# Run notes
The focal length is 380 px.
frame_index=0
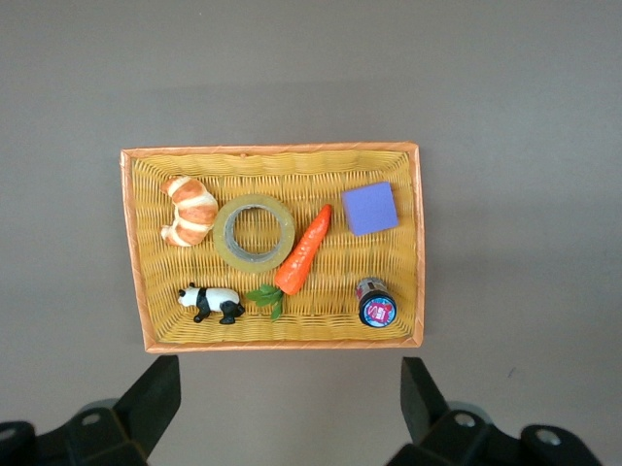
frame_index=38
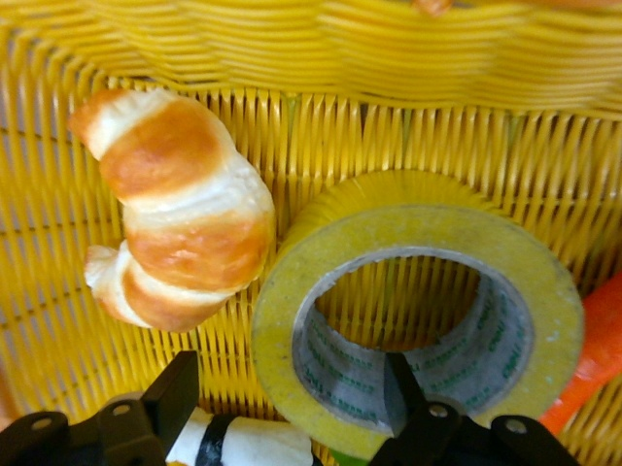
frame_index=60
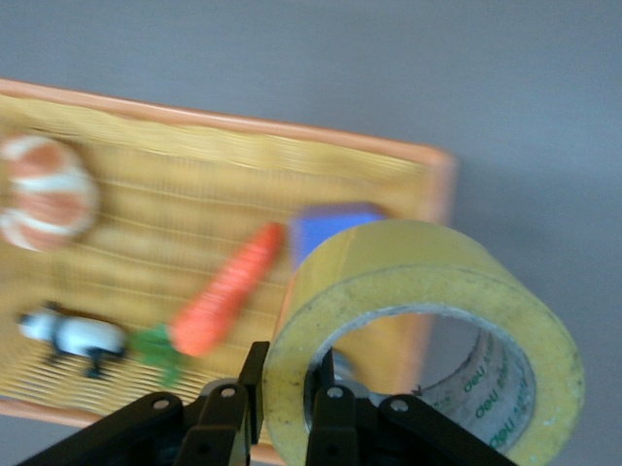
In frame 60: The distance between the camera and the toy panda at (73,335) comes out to 34.6 cm.
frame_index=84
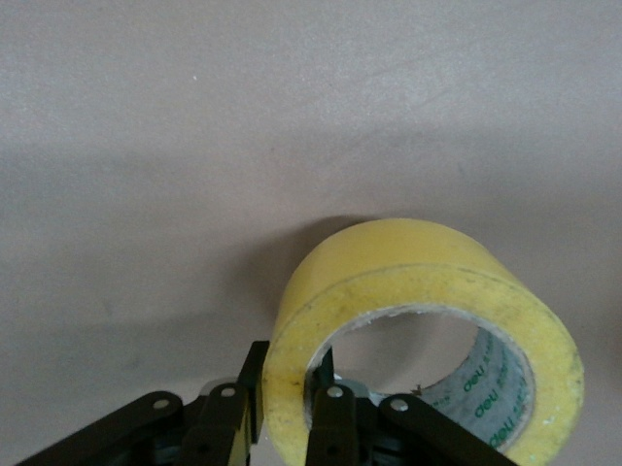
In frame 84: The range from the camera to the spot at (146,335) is 17.9 cm.
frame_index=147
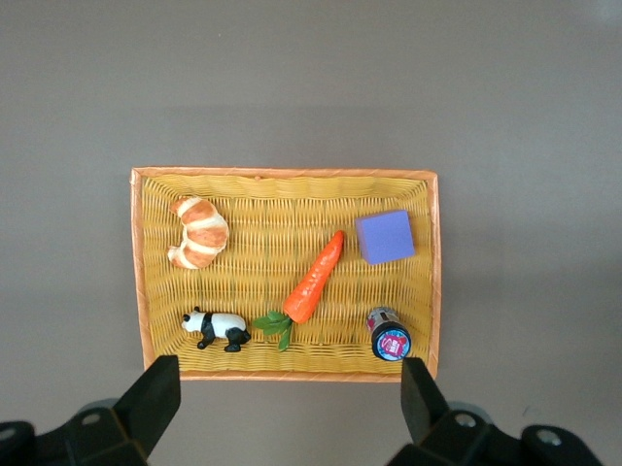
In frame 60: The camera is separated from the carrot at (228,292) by 32.3 cm.
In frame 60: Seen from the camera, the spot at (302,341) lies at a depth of 12.6 cm.
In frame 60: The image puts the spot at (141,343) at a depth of 36.2 cm.
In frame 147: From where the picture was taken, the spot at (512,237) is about 55.5 cm away.
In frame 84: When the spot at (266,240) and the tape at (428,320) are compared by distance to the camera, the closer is the spot at (266,240).
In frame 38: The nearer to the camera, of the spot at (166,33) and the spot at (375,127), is the spot at (166,33).
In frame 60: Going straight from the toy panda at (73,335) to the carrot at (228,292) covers 15.8 cm.
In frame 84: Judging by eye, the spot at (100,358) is 17.7 cm from the camera.
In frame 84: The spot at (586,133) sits 20.7 cm from the camera.
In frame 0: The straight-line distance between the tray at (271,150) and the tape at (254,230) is 13.3 cm.
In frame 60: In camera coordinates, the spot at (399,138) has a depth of 31.7 cm.
